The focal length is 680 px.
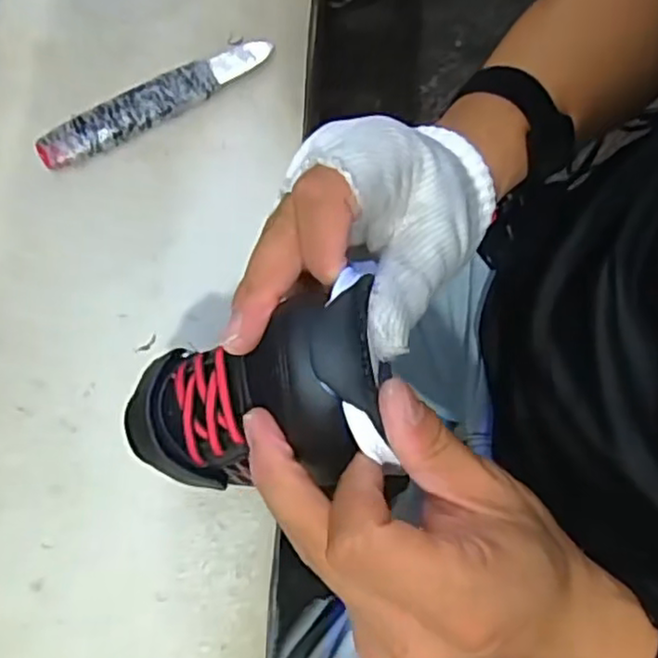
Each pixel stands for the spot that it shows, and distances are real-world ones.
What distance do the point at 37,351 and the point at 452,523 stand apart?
0.946ft

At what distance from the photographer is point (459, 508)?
247 millimetres

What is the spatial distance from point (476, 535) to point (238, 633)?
0.671ft

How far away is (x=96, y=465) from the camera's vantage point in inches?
15.92

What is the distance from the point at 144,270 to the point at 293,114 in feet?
0.494

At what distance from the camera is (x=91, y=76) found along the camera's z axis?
1.553 feet

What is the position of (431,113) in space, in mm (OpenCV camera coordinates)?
(200, -420, 1305)

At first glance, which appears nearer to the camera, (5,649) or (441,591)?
(441,591)

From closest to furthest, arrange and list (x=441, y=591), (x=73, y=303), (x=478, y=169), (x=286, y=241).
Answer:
(x=441, y=591), (x=286, y=241), (x=478, y=169), (x=73, y=303)

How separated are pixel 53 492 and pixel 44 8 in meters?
0.329

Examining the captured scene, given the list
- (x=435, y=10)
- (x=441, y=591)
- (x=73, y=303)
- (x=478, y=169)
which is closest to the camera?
(x=441, y=591)

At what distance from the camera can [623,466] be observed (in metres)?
0.343

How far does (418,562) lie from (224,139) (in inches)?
13.19

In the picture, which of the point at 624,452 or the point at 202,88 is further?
the point at 202,88

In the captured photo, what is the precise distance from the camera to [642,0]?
0.346 meters

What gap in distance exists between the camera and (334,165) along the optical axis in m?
0.251

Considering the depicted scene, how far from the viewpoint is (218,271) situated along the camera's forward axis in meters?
0.441

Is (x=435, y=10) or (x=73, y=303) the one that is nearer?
(x=73, y=303)

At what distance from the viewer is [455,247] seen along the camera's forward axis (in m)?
0.288

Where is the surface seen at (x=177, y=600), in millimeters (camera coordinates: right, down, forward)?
(-84, 151, 386)

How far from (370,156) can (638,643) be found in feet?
0.725

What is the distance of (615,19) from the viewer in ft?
1.157

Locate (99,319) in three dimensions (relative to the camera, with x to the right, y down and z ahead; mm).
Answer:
(-142, -6, 429)
